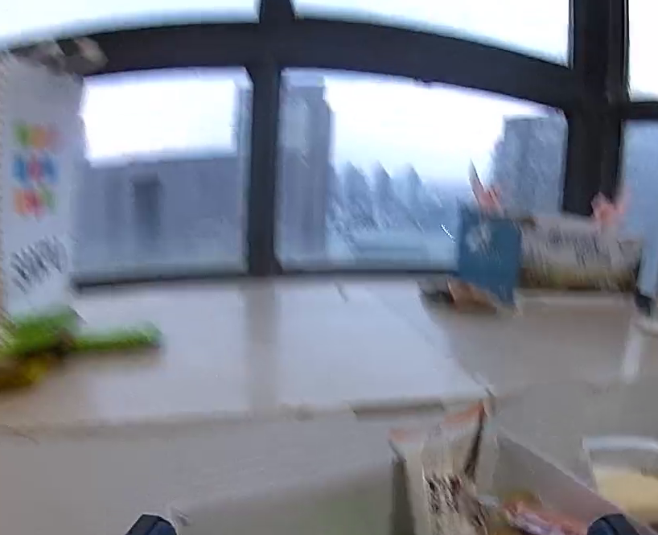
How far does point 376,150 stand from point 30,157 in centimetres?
64.2

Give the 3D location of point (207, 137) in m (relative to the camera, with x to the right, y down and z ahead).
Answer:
(-0.233, -0.255, 0.918)

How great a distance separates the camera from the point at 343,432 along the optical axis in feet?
1.389

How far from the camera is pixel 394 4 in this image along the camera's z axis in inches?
35.68

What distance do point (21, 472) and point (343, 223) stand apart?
75.8 cm

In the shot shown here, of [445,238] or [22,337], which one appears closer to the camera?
[22,337]

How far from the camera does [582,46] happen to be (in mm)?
971

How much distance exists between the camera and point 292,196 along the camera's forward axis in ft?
3.190

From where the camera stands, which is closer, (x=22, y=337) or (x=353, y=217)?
(x=22, y=337)

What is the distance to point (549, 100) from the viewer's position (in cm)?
98.9

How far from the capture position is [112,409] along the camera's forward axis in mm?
405

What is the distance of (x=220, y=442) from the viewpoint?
1.323ft

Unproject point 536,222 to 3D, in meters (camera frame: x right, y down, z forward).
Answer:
(0.335, -0.085, 0.766)

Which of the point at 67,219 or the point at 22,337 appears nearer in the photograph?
the point at 22,337

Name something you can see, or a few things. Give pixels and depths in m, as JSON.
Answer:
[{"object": "cream tub", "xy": [651, 486], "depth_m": 0.353}, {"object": "tall white packet", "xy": [450, 527], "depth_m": 0.283}]

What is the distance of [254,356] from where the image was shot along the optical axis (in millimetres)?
545

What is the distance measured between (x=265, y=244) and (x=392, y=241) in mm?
262

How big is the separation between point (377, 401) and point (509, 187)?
776mm
